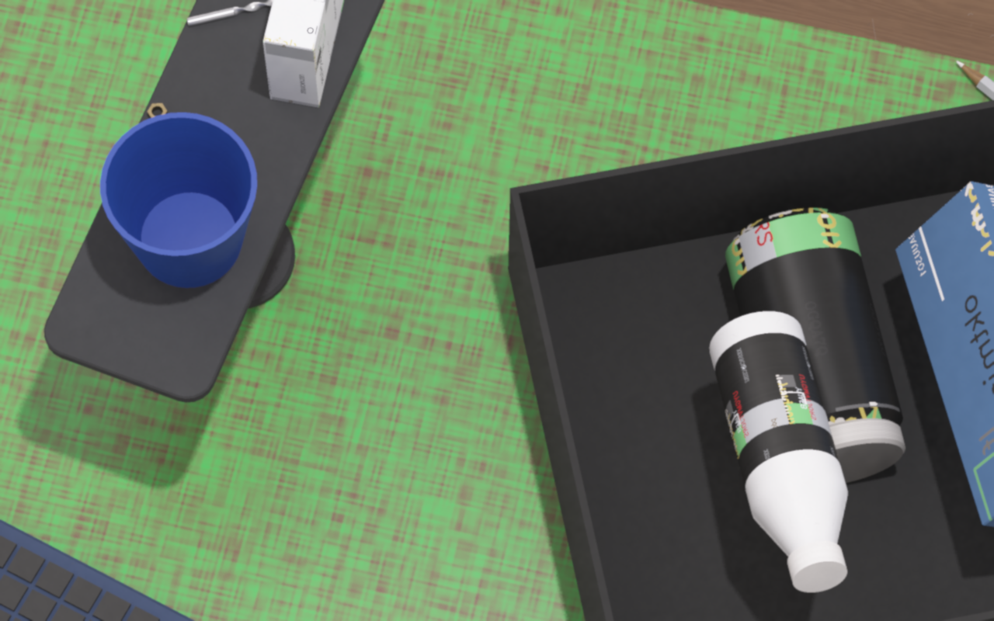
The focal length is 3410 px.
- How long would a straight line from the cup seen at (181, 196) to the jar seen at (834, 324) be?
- Approx. 0.38 m.
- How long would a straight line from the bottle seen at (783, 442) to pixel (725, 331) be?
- Approx. 0.09 m.
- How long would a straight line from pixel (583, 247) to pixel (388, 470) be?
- Approx. 0.18 m.
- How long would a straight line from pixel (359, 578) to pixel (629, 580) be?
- Approx. 0.16 m.
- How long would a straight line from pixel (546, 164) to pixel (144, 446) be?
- Approx. 0.30 m.
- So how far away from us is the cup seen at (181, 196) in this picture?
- Approx. 1.89 m.
